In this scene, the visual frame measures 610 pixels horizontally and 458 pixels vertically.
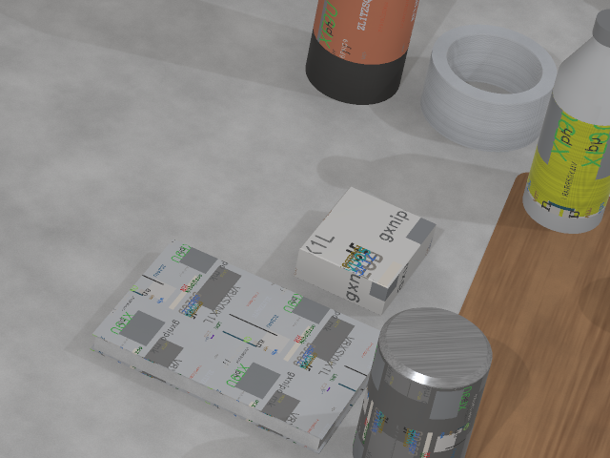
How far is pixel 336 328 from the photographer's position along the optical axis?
1.802 meters

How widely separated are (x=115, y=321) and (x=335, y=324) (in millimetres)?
154

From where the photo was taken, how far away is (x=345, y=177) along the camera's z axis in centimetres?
195.2

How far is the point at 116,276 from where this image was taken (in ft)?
6.001

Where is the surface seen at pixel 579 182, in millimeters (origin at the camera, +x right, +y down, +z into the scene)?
(202, -34, 1910)

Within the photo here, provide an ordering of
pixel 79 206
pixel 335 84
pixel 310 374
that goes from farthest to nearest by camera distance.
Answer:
pixel 335 84
pixel 79 206
pixel 310 374

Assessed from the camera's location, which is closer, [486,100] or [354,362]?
[354,362]

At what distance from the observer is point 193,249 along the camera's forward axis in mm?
1841

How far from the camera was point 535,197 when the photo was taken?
1939 mm

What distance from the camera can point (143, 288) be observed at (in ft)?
5.911

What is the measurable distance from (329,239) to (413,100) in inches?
8.82

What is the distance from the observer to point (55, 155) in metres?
1.918

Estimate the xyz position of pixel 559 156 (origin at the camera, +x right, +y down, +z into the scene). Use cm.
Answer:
(18.6, -5.3, 190.2)

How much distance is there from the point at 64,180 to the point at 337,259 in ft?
0.707

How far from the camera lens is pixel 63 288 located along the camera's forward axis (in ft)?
5.941

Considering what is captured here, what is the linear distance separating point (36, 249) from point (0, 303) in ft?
0.209

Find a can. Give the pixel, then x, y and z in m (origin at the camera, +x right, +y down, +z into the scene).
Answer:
(423, 386), at (0.075, 0.100, 1.640)

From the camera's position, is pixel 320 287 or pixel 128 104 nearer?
pixel 320 287
